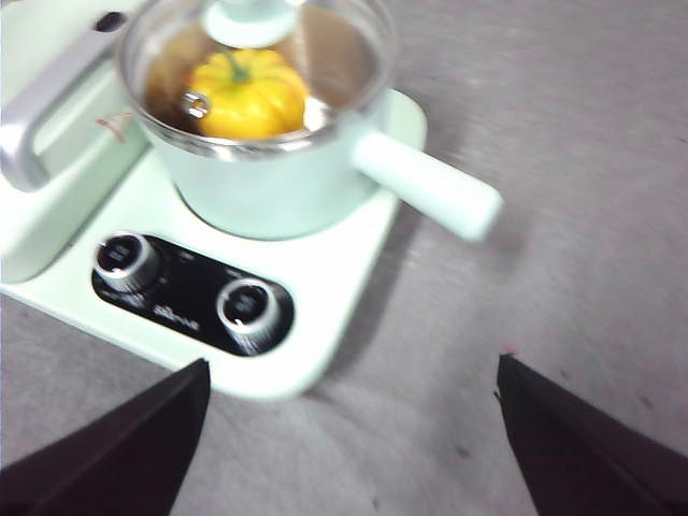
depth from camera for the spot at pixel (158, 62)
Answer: Approx. 30.7 centimeters
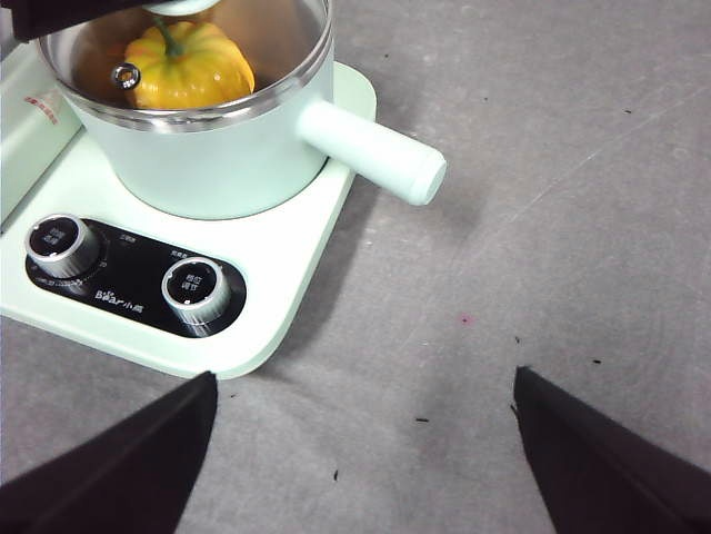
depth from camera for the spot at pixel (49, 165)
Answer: Approx. 33.2 centimeters
